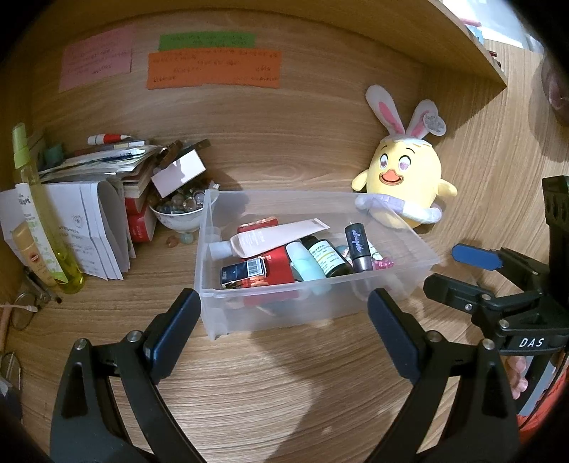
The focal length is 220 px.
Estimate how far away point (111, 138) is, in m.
0.233
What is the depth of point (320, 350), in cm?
19.0
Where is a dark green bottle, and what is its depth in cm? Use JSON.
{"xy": [333, 264], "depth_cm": 23.0}
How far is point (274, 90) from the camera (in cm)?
29.8
